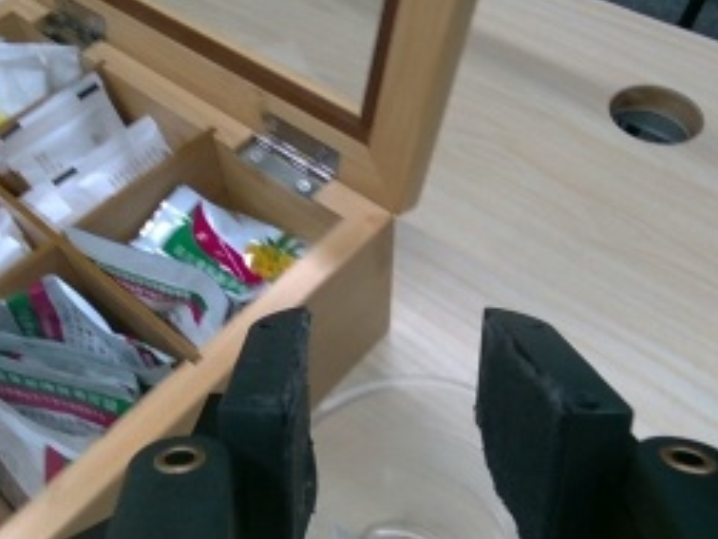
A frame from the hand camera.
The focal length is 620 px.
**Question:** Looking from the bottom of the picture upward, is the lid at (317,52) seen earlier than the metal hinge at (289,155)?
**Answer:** No.

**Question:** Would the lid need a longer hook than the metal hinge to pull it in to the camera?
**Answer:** Yes.

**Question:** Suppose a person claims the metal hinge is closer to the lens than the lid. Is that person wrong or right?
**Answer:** Right.

